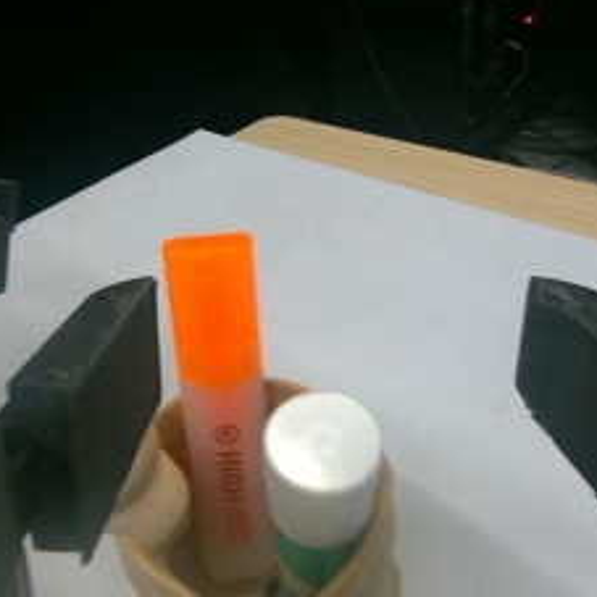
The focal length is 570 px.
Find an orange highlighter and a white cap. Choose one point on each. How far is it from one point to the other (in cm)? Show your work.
Orange highlighter: at (209, 261), depth ≈ 14.7 cm
White cap: at (322, 445), depth ≈ 11.9 cm
Difference in the image plane ≈ 4.8 cm
Depth difference = 14.7 - 11.9 = 2.8 cm
Distance = √(difference in the image plane² + depth difference²) = √(4.8² + 2.8²) = 5.6 cm
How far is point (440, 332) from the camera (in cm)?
28.8
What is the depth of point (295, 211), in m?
0.405
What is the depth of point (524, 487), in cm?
21.6
